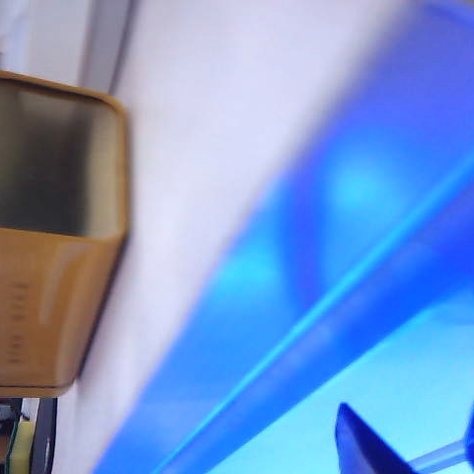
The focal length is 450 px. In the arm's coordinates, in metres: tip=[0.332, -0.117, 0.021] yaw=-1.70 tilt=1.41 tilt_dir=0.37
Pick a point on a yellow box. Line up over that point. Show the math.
Yellow box: at (27, 231)
Going straight down, the gripper lands at: (162, 410)
Error right in the picture: about -0.034 m
Error up in the picture: about 0.054 m
Picture right, in the arm's axes = (cos(yaw), sin(yaw)) = (cos(-1.70), sin(-1.70)) = (-0.129, -0.992)
Picture up, in the arm's axes = (-sin(yaw), cos(yaw)) = (0.992, -0.129)
Move = error right * picture right + error up * picture up = -0.034 * (-0.129, -0.992) + 0.054 * (0.992, -0.129) = (0.058, 0.027) m
Goal = tip + move = (0.332, -0.117) + (0.058, 0.027) = (0.390, -0.090) m
Distance to move = sqrt(0.058^2 + 0.027^2) = 0.064 m
Lined up before moving (within 0.02 m)? 0.064 >= 0.02, so no
